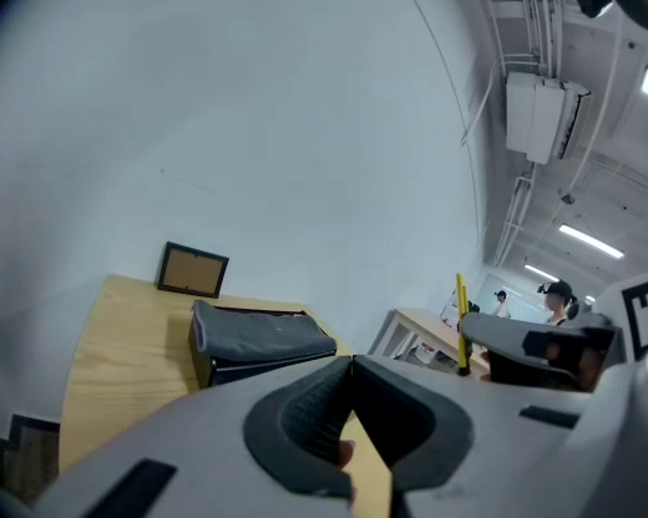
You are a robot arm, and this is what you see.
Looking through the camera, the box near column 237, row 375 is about 0.221 m away.
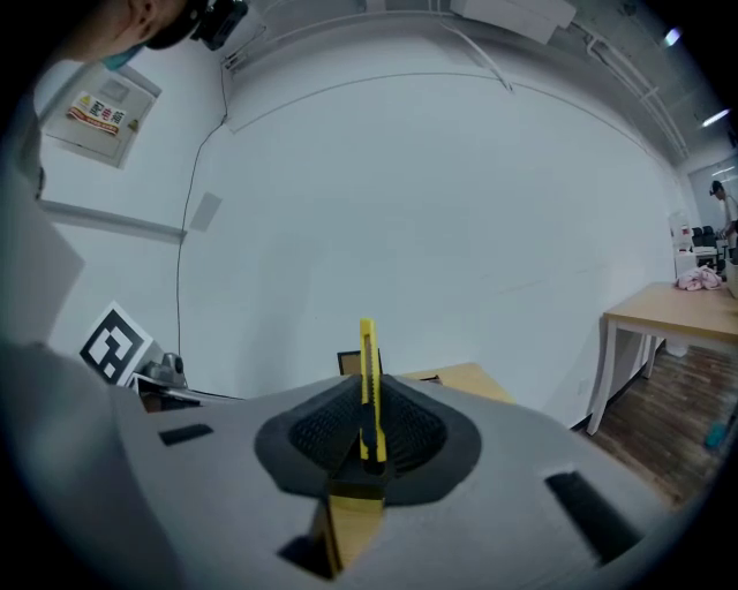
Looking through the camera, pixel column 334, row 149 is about 0.592 m away.
